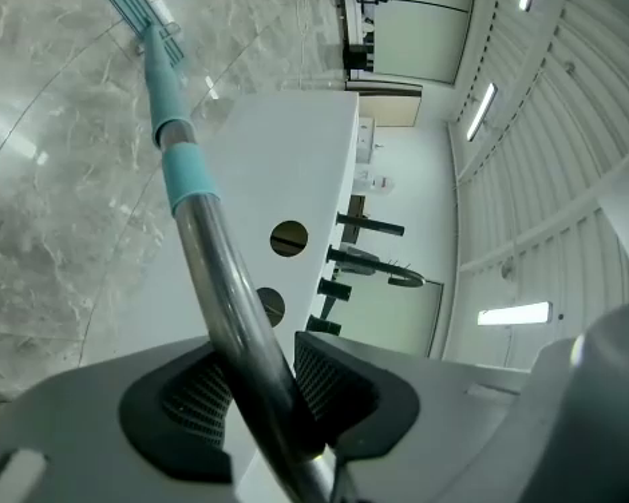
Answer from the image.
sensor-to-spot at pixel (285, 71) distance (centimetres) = 117.5
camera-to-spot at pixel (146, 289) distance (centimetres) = 54.2
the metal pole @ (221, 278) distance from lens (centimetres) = 9.1
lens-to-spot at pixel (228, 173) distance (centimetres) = 64.8
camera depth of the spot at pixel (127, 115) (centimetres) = 33.6
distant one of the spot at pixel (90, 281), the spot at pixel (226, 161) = spot at pixel (226, 161)
